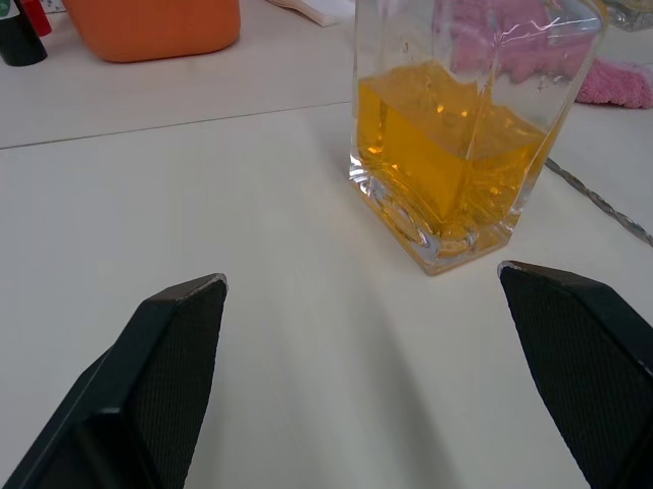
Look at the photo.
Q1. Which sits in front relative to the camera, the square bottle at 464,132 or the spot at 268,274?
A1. The square bottle at 464,132 is the nearer one.

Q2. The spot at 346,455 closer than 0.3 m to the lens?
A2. yes

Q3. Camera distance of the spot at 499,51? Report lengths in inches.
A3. The depth is 5.3 in.

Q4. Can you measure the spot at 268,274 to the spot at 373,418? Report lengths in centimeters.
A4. Roughly 8.4 cm.

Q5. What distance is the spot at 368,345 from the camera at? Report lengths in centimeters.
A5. The depth is 17.2 cm.

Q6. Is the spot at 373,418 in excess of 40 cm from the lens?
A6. no

